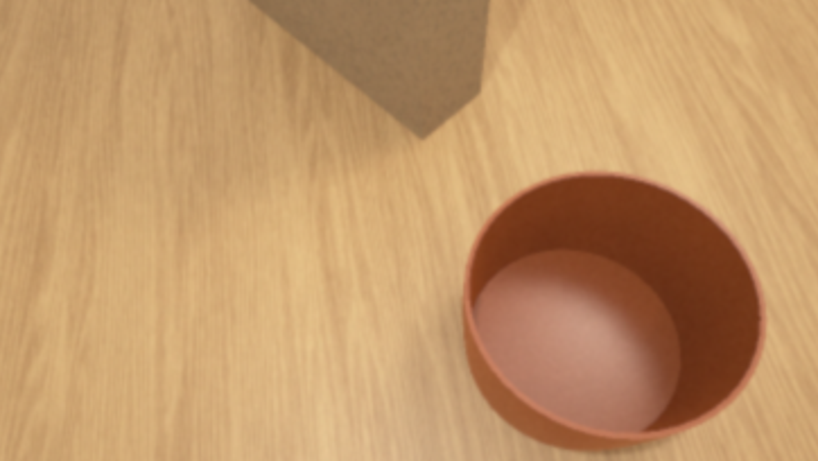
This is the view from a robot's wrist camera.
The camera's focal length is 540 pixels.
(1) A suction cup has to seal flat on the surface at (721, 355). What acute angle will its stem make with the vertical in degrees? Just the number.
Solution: 88
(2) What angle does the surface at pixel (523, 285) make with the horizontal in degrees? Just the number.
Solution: 0
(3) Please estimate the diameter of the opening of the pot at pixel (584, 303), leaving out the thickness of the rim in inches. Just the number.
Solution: 4
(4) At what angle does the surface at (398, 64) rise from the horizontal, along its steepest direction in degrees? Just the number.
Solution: 90
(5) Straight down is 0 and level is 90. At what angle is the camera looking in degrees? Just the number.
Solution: 29
